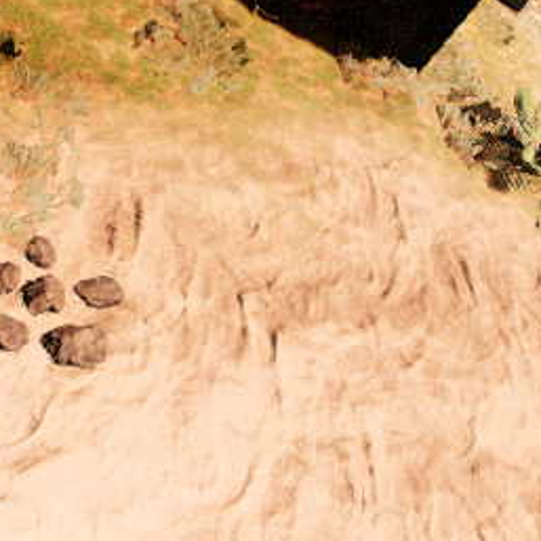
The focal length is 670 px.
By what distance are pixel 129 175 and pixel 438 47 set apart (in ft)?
9.02

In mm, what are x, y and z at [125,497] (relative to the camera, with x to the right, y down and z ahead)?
(-504, 753, 2460)

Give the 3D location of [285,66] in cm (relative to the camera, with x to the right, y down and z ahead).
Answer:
(9, -137, 429)

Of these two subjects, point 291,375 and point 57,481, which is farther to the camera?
point 291,375

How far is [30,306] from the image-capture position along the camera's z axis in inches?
102

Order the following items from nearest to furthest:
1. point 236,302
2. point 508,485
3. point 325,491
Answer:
point 325,491 < point 236,302 < point 508,485

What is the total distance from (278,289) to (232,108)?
1199 millimetres

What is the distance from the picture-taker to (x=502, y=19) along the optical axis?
636cm

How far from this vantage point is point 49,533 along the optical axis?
89.6 inches

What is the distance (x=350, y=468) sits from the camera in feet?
9.70

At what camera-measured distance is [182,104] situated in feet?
12.0

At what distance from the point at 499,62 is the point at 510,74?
15 centimetres

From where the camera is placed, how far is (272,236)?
3417mm

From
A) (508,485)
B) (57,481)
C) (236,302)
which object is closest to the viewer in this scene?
(57,481)

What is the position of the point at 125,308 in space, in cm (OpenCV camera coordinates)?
(-60, 13, 281)

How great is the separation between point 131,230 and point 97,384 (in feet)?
2.46

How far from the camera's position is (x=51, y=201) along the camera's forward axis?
2823 millimetres

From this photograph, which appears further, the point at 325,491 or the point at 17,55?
the point at 17,55

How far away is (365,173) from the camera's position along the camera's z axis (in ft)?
13.3

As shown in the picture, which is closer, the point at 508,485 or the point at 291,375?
the point at 291,375

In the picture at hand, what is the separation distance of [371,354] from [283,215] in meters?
0.82

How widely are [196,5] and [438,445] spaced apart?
109 inches

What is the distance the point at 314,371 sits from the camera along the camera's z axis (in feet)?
10.2
